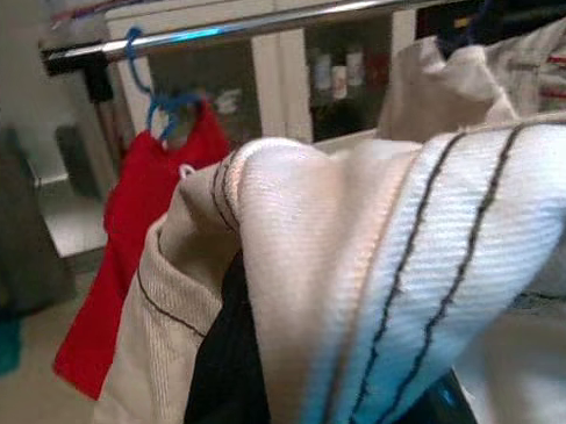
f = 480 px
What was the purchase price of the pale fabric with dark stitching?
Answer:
The photo cannot show its price.
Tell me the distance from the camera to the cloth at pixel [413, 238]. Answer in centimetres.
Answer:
5.6
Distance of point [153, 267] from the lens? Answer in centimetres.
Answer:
11.3
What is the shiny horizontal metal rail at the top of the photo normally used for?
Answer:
Hanging clothes
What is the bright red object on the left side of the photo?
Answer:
It is a red piece of fabric, apparently a garment, that is hanging up.
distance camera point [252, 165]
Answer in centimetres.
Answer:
7.6
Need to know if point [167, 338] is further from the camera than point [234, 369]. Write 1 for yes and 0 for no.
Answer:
1
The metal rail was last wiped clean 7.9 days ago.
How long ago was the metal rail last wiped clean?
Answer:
7.9 days ago
